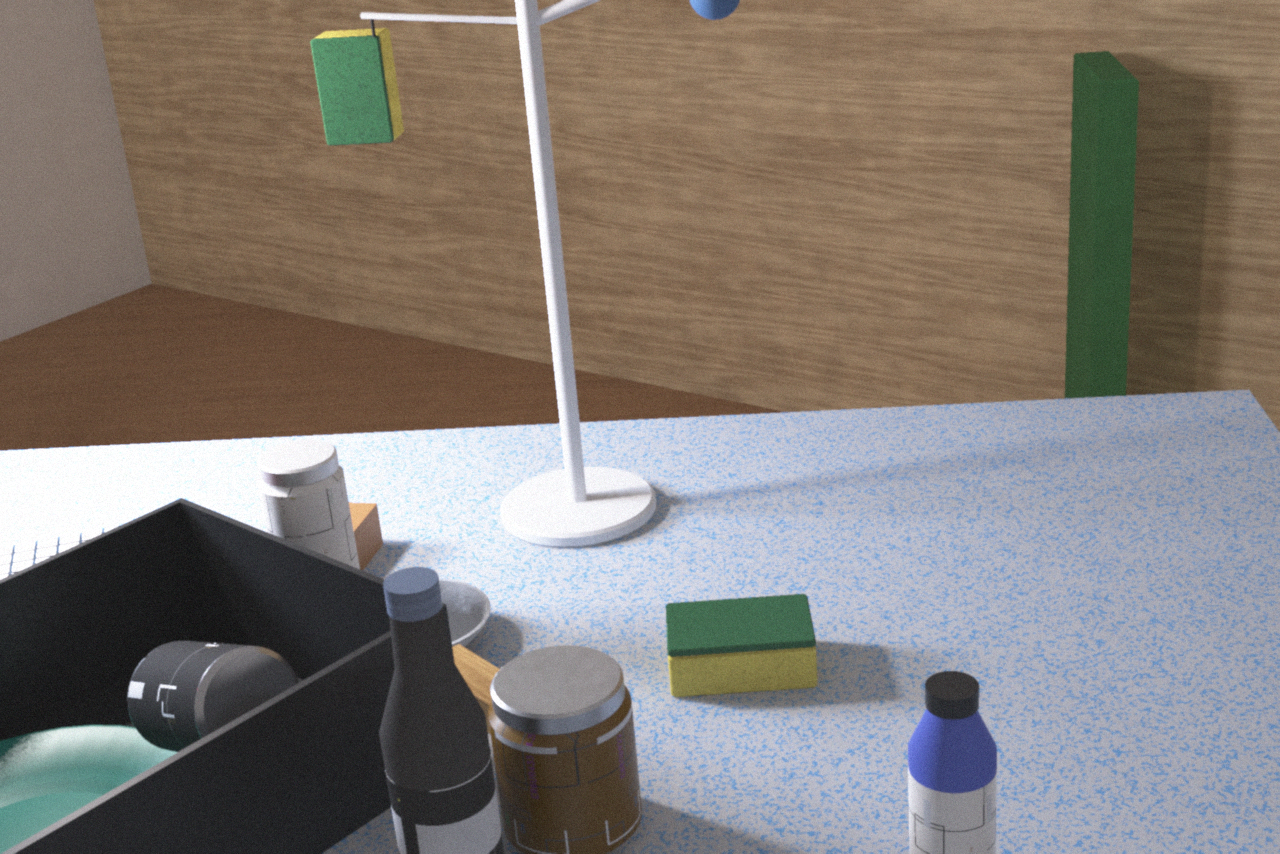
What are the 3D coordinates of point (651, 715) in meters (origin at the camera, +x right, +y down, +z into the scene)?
(0.008, 0.204, 1.181)

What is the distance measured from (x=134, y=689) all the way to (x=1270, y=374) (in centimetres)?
244.6

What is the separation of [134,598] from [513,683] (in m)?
0.392

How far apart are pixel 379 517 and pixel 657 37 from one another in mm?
2265

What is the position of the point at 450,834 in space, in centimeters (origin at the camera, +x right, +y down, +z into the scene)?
(-10.6, 22.8, 93.6)

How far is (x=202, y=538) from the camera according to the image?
4.202ft

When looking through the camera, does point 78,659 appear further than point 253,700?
Yes

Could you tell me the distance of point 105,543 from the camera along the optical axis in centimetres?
124.2

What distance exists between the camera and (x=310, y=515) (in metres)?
1.264

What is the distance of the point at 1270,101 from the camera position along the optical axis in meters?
2.860

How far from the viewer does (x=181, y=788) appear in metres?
0.970

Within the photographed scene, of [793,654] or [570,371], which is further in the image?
[570,371]

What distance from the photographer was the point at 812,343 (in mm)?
3620

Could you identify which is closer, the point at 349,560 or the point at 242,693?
the point at 242,693

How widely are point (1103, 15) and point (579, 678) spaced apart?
230.7cm

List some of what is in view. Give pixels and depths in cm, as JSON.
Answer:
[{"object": "bottle", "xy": [952, 771], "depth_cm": 93.5}, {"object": "can", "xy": [201, 689], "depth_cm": 104.0}]

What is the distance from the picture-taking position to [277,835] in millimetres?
1034

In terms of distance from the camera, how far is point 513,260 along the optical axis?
405.7cm
